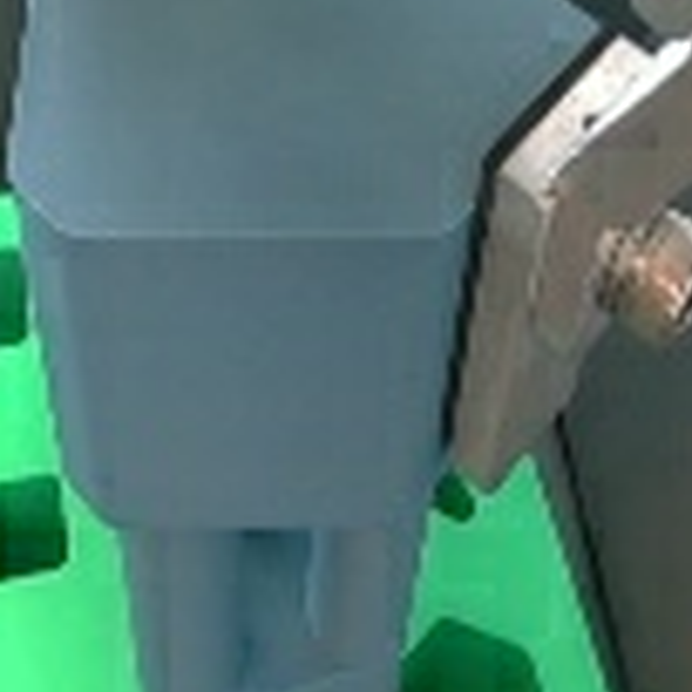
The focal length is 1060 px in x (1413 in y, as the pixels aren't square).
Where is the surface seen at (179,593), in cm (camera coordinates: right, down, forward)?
(-2.5, 2.8, 15.9)

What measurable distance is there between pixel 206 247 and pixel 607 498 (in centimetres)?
31.8

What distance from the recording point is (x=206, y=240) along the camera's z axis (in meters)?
0.110

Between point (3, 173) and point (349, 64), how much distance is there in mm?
354

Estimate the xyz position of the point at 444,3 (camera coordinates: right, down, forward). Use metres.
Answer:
(0.012, -0.031, 0.130)

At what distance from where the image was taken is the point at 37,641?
12.20 inches

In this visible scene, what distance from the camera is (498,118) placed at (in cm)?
12.0

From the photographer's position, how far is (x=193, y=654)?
170mm

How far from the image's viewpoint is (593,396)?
16.60 inches

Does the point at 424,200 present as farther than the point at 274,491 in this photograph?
No

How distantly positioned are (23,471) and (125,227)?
245 mm

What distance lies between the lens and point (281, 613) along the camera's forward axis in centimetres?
19.3

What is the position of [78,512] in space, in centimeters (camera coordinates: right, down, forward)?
(-8.6, 4.0, 33.2)

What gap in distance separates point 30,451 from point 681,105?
277 mm

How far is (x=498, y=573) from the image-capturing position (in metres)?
0.340

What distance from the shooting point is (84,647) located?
311 mm

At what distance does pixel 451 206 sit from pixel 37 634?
237 millimetres

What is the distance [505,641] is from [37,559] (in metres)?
0.161

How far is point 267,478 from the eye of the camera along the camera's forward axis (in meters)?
0.137
